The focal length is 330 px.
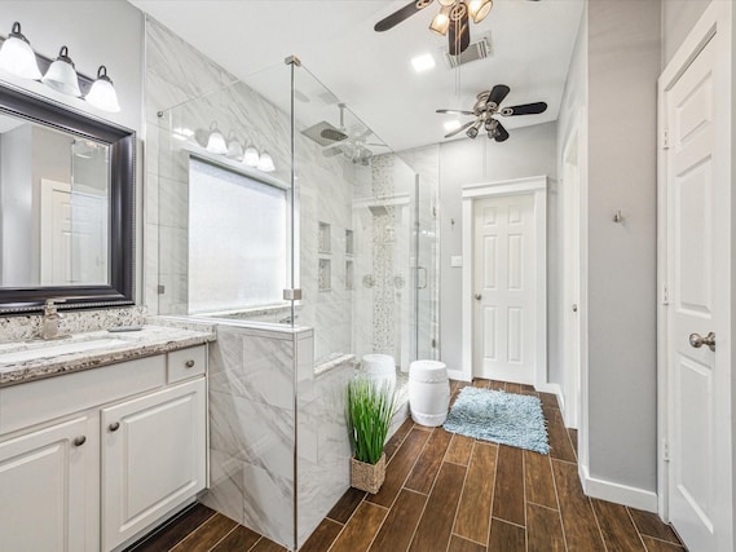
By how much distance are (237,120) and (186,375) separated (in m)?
1.54

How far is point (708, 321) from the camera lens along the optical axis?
131 centimetres

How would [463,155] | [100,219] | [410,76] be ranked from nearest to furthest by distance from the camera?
[100,219], [410,76], [463,155]

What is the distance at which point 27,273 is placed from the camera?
1448 mm

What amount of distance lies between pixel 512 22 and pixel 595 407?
2208 millimetres

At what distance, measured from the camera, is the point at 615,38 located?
171cm

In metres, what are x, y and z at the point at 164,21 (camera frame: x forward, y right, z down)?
(1.95, -1.23, -1.54)

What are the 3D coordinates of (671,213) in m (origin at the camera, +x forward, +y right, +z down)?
(1.56, 1.36, -0.28)

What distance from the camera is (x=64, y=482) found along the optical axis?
43.6 inches

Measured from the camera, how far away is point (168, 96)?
2.03 m

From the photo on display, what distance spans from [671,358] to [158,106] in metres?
3.04

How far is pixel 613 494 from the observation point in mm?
1747

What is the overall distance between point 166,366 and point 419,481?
4.88ft

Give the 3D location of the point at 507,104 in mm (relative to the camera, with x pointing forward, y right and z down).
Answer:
(3040, 1240, -1540)

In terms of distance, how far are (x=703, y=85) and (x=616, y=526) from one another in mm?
1896

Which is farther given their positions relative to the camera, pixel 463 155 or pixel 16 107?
pixel 463 155

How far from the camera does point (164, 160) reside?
1.98m

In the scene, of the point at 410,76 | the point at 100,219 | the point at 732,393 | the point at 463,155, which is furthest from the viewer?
the point at 463,155

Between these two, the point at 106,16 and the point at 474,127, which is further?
the point at 474,127

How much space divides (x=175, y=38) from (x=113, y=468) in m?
2.41

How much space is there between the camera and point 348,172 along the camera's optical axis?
234 cm

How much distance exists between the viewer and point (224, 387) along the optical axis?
1601 millimetres

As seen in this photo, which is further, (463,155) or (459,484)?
(463,155)
